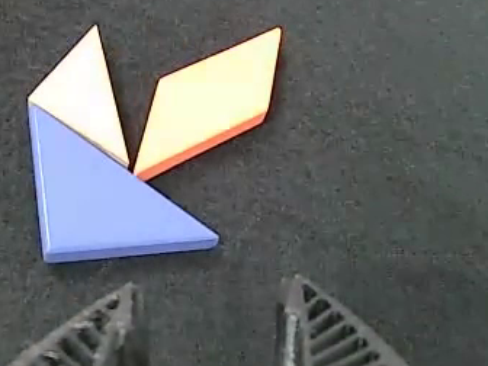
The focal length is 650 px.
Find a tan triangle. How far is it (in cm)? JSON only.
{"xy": [87, 92], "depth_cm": 20.0}
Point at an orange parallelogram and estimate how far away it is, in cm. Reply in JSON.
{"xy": [209, 98], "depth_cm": 20.5}
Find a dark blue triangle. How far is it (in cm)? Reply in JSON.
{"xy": [98, 201], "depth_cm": 18.3}
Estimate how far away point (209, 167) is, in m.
0.200
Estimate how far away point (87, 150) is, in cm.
19.0
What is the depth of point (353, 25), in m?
0.240
